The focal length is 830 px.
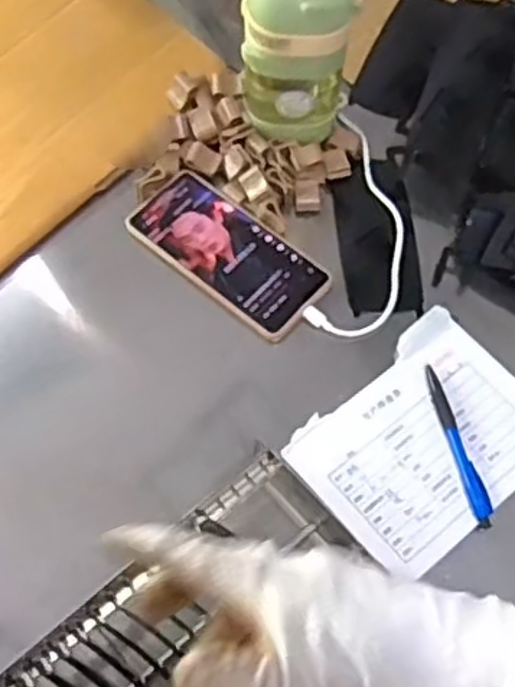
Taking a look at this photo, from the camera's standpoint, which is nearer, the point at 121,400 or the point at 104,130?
the point at 121,400

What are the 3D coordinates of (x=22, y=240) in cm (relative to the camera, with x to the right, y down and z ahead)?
(-19.1, -8.3, 68.0)

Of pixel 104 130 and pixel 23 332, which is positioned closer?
pixel 23 332

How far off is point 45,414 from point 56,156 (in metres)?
0.227

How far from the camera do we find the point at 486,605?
0.971 feet

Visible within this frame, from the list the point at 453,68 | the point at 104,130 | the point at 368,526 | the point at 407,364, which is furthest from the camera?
the point at 453,68

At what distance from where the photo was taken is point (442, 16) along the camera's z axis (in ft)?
2.597

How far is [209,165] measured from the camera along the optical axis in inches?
27.56

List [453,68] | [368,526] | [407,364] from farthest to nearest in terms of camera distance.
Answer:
[453,68] > [407,364] > [368,526]

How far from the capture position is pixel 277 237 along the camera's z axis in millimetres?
674

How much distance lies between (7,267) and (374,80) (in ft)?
1.319

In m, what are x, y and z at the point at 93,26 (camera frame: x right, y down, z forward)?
(-0.145, -0.278, 0.744)

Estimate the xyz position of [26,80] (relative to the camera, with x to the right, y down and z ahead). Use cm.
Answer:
(-20.0, -22.8, 73.3)

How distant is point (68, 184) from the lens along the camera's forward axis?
70.0cm

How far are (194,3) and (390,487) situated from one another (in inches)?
22.43

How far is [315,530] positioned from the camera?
0.564m

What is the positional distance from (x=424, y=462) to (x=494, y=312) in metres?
0.152

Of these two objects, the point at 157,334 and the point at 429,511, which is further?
the point at 157,334

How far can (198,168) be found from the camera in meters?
0.700

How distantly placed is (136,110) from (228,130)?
8.4cm

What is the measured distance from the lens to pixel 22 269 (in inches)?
25.81

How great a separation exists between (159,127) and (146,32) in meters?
0.095

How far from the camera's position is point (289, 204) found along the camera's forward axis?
690 millimetres
